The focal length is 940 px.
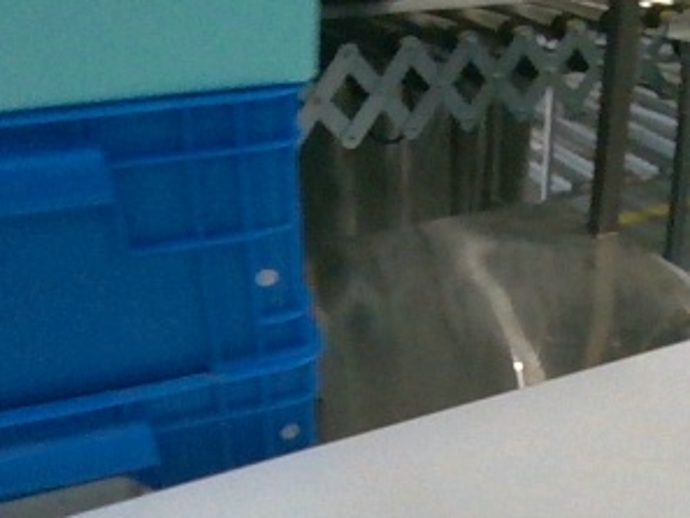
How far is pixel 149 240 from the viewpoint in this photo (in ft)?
1.70

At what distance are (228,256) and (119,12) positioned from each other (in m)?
0.14

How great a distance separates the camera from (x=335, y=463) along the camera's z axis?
21.70 inches

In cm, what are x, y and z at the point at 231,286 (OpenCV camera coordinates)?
(-6.3, 1.7, 54.4)

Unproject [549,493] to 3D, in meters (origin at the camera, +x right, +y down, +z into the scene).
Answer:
(0.116, 0.134, 0.518)

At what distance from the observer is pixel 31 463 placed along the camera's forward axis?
528 millimetres

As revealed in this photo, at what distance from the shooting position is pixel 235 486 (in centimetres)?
53.5

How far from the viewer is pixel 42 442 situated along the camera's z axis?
53.2 centimetres

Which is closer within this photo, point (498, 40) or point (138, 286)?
point (138, 286)

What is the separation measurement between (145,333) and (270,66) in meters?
0.16

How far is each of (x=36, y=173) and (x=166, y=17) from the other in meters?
0.10

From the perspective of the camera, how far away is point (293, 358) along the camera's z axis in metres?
0.57

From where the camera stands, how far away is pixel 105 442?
0.54 m

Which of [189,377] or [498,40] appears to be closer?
[189,377]

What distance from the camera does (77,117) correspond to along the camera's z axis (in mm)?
474

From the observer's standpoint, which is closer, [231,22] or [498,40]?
[231,22]

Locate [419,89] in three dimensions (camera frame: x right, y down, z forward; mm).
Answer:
(112, -247, 1418)

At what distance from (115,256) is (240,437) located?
0.450ft

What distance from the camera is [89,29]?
465 mm

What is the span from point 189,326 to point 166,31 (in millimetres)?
161

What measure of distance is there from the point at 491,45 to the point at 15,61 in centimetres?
104.2
